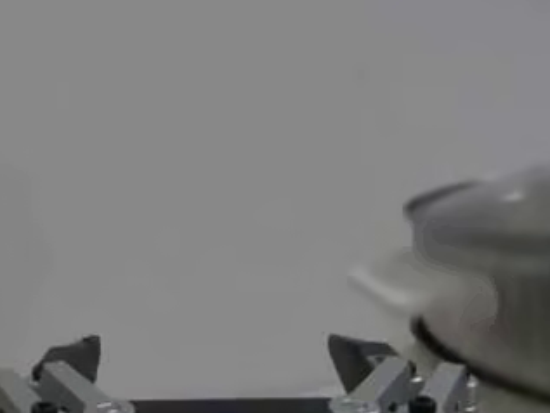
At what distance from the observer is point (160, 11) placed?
0.573 meters

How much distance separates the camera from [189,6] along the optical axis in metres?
0.578

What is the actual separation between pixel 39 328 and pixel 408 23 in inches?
19.80

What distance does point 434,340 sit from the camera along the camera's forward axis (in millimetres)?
322

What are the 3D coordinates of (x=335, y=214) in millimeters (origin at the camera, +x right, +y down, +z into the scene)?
(61, 8, 626)

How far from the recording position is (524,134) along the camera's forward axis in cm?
65.2

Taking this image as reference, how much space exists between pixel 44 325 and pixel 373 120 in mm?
412

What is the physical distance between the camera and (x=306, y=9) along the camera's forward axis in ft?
1.953

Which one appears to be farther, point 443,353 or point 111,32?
point 111,32

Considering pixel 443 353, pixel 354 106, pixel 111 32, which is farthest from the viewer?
pixel 354 106

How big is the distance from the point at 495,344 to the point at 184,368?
40.6 cm

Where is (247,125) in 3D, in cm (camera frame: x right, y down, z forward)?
(-3.1, -8.4, 60.1)

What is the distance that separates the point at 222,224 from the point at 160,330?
0.435ft

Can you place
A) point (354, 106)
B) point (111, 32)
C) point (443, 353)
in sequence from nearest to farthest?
point (443, 353) → point (111, 32) → point (354, 106)

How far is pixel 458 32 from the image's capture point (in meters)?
0.625

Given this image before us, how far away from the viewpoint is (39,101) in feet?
1.845

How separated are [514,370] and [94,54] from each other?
47.5cm

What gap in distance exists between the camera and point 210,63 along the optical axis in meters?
0.587

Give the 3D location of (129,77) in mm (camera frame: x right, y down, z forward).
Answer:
(-152, -134, 576)

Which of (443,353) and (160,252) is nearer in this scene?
(443,353)

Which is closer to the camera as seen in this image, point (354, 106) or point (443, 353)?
point (443, 353)

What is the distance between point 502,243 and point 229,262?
1.259 feet

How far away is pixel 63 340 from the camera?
58.5cm
